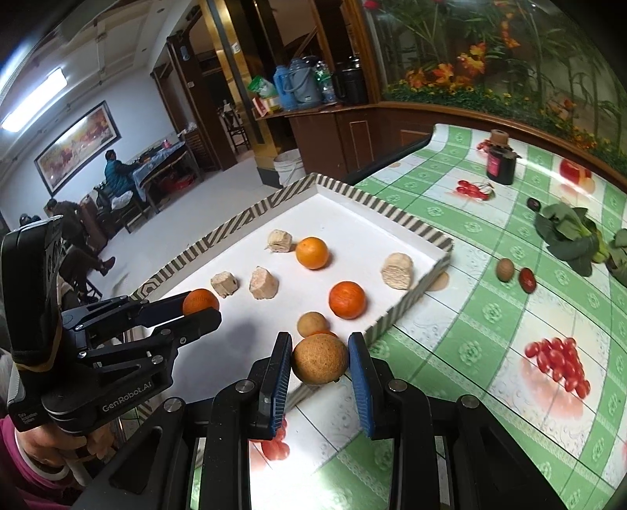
If they were exactly equal in size, which would fill less of the frame: the round brown fruit near (318, 358) or the orange near (347, 298)?

The orange.

Using a camera frame where z increases straight out from the lens, is the z value of the round brown fruit near (318, 358) larger than that of the orange near (347, 298)?

No.

